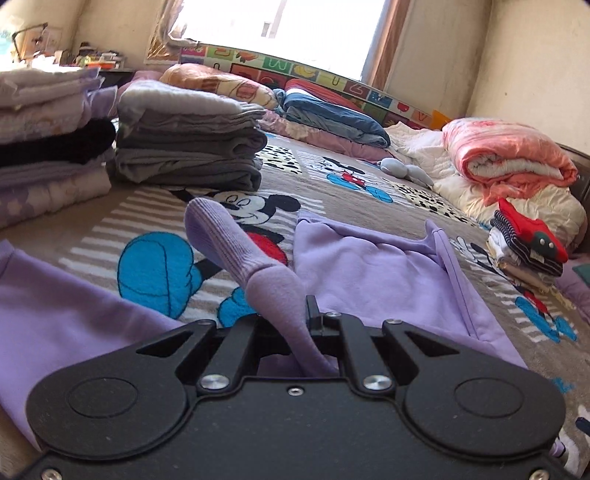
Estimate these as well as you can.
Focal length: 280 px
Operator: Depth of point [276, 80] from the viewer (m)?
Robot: 1.42m.
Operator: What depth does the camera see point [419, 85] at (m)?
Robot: 1.52m.
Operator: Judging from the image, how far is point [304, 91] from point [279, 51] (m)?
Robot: 0.49m.
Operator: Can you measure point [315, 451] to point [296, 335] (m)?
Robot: 0.05m.
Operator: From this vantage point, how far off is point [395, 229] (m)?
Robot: 0.48m.
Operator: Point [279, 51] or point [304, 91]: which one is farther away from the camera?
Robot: Point [279, 51].
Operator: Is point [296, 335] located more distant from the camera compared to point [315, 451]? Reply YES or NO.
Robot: YES.
